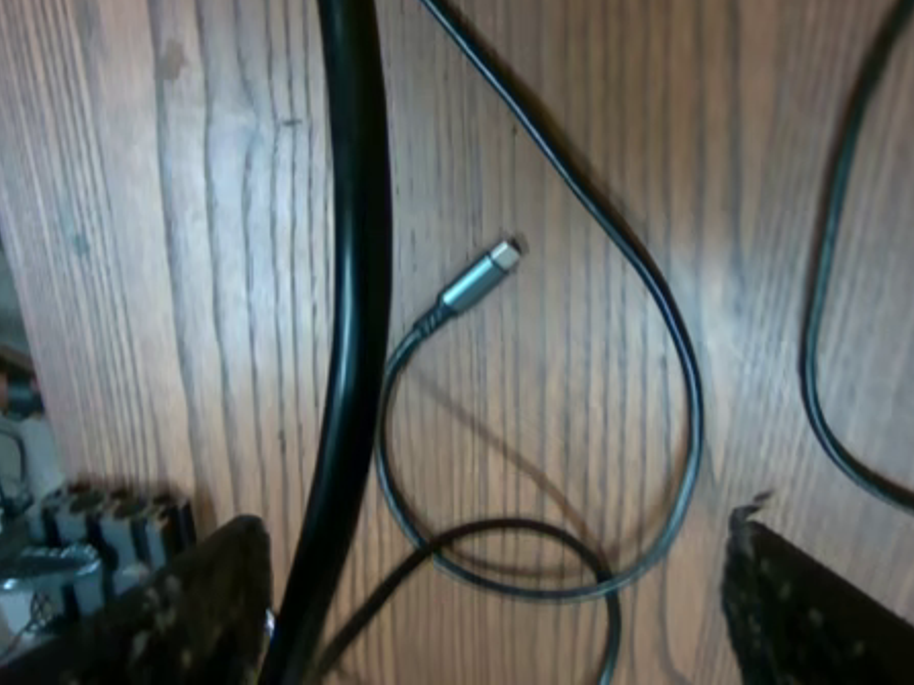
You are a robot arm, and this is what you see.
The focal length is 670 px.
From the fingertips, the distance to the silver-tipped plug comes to 12.8 cm.
